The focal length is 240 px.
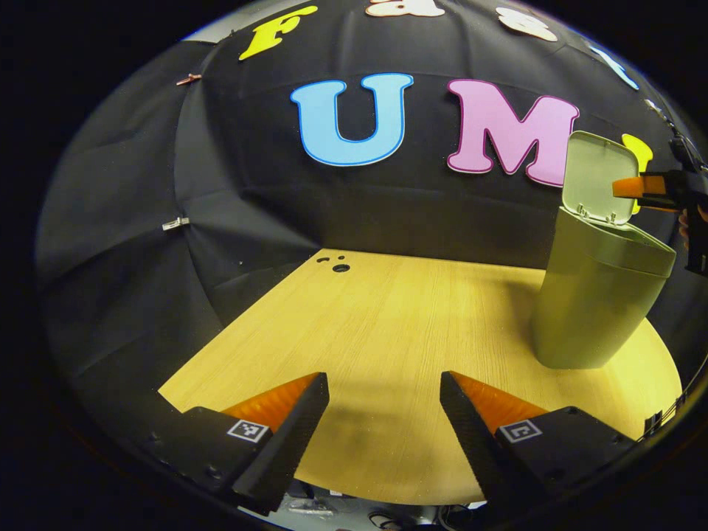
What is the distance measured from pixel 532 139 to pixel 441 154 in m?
0.25

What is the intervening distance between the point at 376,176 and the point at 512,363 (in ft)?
1.95

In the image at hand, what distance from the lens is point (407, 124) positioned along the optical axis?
18.79 inches

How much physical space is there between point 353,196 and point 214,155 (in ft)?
1.73

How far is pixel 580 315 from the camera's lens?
0.21 metres

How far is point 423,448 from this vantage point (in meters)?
0.21

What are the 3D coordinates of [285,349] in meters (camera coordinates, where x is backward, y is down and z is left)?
(-0.412, 0.181, 0.136)

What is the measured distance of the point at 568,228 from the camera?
9.94 inches

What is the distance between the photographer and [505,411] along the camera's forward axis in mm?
78

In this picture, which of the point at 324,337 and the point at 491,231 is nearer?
the point at 324,337

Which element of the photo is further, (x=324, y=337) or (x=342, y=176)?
(x=342, y=176)

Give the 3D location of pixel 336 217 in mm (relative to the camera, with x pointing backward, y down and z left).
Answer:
(-721, -171, 56)

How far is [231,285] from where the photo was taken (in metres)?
0.80

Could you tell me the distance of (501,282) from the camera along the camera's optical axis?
23.20 inches

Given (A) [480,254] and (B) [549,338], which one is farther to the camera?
(A) [480,254]

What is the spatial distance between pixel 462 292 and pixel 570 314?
0.34 m

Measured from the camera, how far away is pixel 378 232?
2.345 ft

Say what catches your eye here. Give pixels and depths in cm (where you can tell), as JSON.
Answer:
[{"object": "pale green garbage bin", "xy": [597, 299]}, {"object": "wooden desktop", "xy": [386, 339], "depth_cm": 43.7}]
